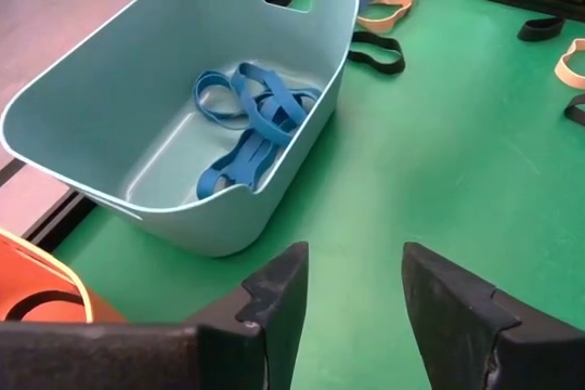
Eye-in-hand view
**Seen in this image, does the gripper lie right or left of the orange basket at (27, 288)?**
Right.

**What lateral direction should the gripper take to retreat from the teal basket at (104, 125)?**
Right.

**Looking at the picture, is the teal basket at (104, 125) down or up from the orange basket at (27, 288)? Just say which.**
Up.

